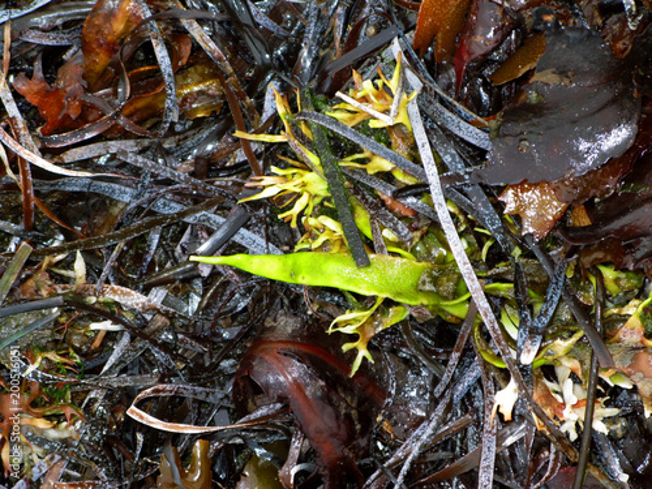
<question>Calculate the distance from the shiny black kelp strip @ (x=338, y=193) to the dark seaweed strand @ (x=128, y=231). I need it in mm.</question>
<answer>81</answer>
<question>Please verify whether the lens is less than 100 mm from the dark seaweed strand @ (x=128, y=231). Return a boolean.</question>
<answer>False</answer>
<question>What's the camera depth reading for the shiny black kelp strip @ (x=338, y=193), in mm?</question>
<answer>210</answer>
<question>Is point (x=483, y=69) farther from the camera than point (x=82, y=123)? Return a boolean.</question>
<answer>False</answer>
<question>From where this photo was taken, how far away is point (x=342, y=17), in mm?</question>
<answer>225</answer>
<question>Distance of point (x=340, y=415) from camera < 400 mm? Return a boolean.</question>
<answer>True</answer>
